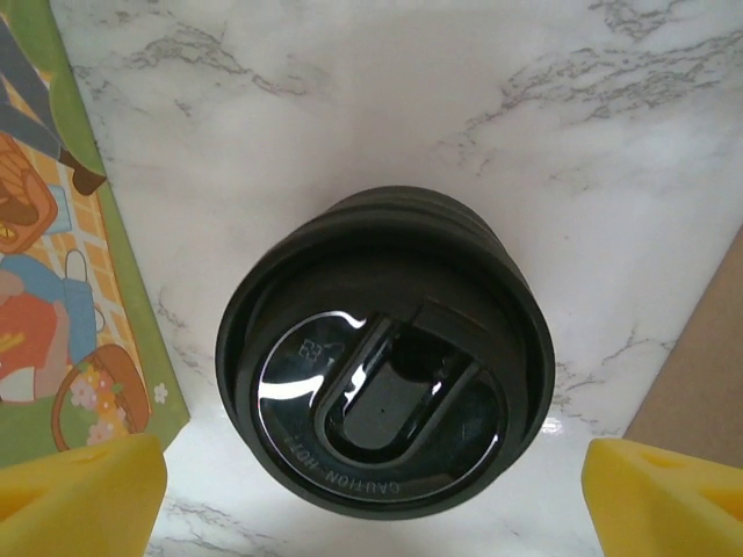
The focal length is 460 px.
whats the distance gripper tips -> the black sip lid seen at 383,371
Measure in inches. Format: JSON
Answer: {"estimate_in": 0.8}
